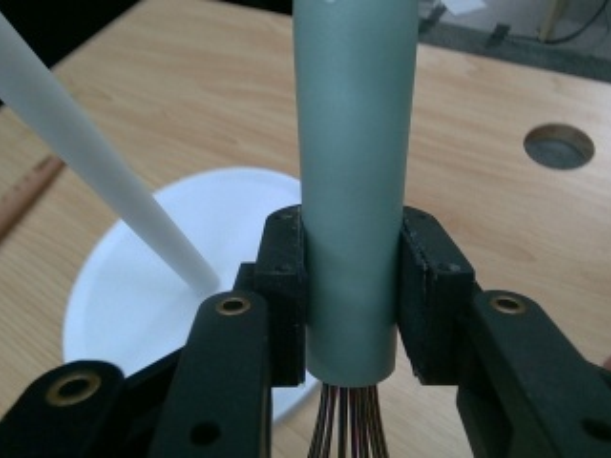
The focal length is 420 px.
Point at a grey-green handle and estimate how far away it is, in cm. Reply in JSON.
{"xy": [354, 172], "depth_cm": 8.1}
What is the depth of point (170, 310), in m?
0.283
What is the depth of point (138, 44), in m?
0.504
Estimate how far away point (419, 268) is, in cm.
8.0
